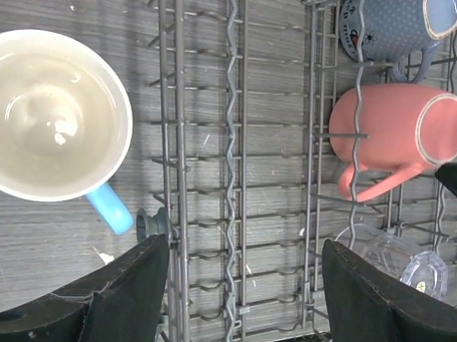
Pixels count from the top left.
- Answer right or left: which side of the light blue mug located at (38, 117) is the gripper on in the image?
- right
- Answer right or left: which side of the grey-blue mug located at (399, 20) is the gripper on in the image?
- left
- I'm trying to figure out the layout here. Is the pink mug located at (394, 138) on the left or the right of the light blue mug located at (38, 117) in the photo?
- right
